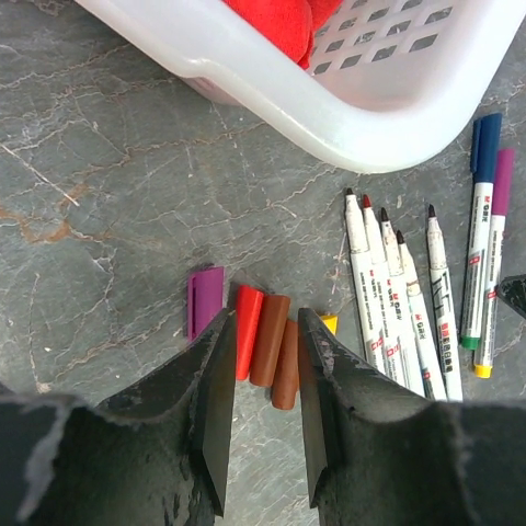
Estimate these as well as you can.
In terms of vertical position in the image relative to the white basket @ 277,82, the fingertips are further down.
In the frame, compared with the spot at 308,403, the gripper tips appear higher.
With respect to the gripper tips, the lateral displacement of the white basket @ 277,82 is 3 millimetres right.
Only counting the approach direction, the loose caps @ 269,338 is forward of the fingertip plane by 15 millimetres.
